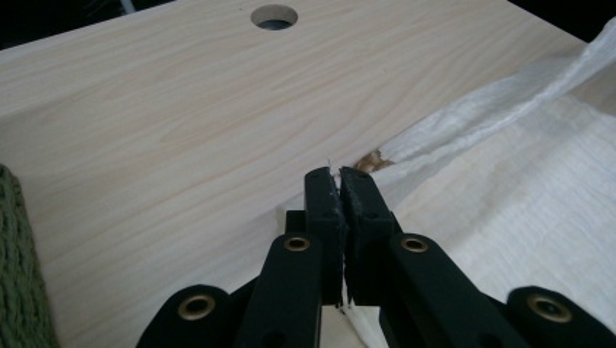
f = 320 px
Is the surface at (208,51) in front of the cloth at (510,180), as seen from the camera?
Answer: nope
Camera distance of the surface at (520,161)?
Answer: It's roughly 23.9 cm from the lens.
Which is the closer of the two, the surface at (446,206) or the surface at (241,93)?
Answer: The nearer one is the surface at (446,206).
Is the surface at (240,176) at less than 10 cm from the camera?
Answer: nope
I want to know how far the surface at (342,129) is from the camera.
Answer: Somewhere near 25.0 cm.
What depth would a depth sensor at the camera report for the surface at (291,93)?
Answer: It's about 27.1 cm away.
